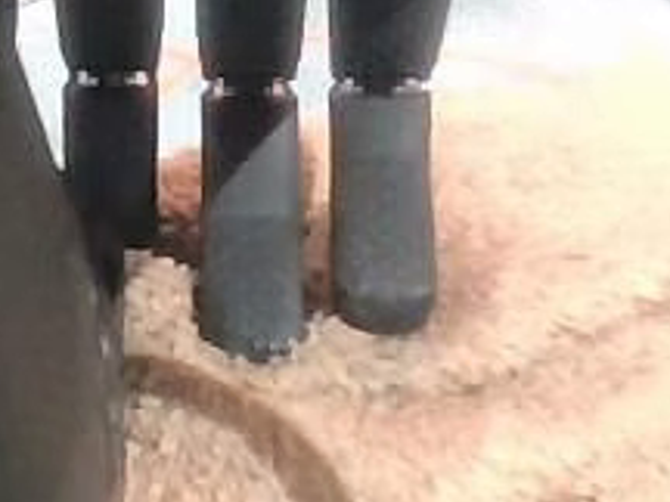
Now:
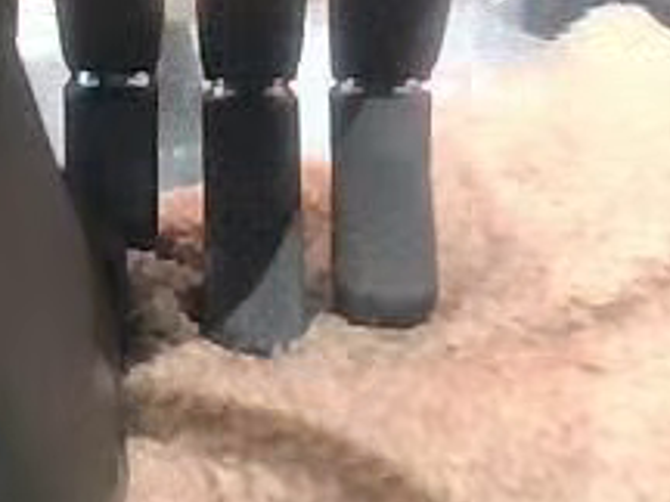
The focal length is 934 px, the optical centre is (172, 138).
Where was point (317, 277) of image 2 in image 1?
moved
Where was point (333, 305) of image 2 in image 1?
moved
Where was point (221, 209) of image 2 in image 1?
moved
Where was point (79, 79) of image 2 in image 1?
on the gripper
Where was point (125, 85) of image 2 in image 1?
on the gripper
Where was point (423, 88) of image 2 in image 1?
on the gripper
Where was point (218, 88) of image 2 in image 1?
on the gripper
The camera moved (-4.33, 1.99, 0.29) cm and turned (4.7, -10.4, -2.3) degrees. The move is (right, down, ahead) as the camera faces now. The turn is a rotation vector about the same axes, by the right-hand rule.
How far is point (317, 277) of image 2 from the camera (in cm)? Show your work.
In image 1: it moved, so can't triangulate
Estimated depth ≈ 12.8 cm
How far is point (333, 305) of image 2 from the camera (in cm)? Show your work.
In image 1: it moved, so can't triangulate
Estimated depth ≈ 12.3 cm
